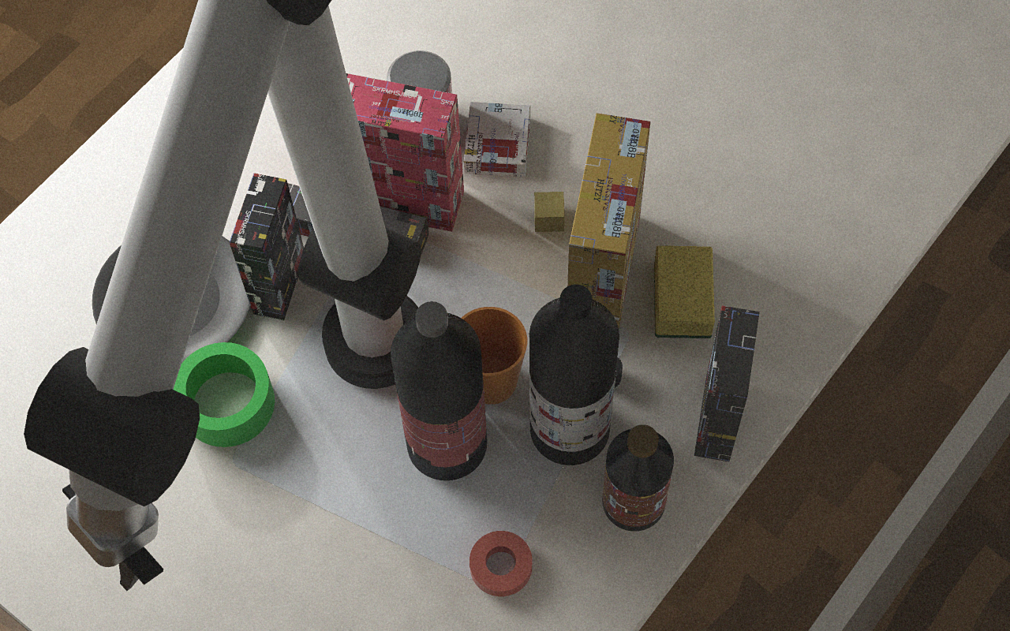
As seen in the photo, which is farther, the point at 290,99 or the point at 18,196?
the point at 18,196

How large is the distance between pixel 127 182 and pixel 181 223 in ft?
2.706

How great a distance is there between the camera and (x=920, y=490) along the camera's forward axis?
1.329 m

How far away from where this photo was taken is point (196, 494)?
5.987 feet

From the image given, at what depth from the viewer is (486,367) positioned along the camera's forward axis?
1.882m

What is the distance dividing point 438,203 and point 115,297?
729mm

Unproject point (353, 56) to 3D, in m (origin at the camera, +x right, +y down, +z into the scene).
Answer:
(-0.186, -0.320, 2.080)

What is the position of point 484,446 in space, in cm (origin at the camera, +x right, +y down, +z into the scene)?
(-2.3, 14.2, 181.7)

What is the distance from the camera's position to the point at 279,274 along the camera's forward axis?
1856 mm

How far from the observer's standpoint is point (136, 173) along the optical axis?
2009mm

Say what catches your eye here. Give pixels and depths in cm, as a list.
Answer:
- bottle (440,392): 161.8 cm

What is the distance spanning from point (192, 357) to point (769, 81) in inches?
30.36

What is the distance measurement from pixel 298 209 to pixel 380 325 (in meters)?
0.223

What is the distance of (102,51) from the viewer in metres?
3.151

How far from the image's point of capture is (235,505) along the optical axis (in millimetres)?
1818

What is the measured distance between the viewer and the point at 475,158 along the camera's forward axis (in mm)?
1977

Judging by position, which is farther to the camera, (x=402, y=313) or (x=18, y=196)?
(x=18, y=196)

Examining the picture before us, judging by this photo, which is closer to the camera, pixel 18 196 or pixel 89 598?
pixel 89 598
